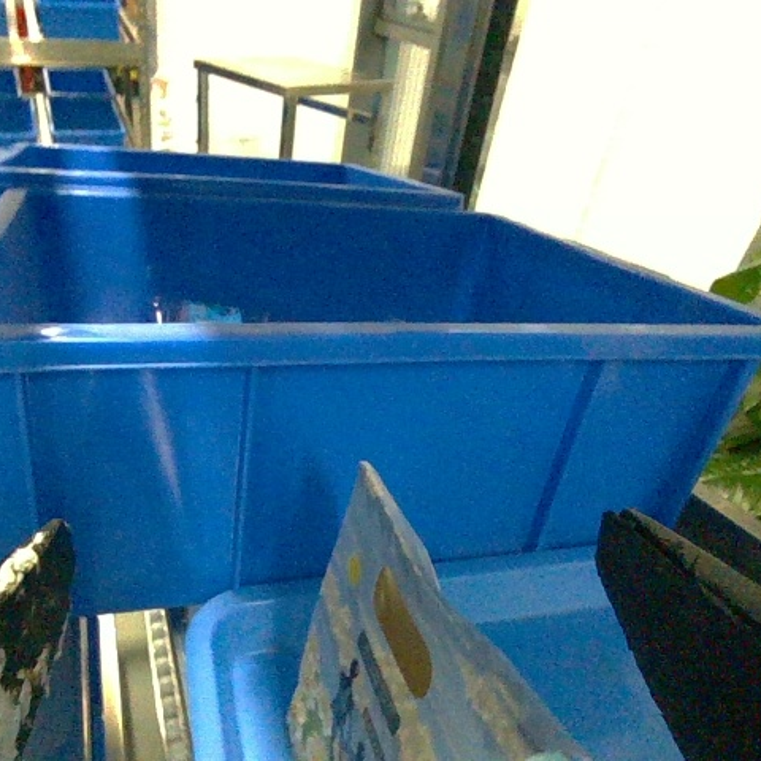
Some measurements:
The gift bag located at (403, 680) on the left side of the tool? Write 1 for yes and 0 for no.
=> 0
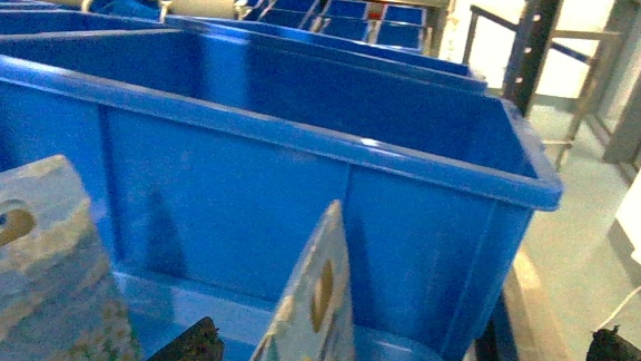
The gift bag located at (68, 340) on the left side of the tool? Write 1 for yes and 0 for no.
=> 1
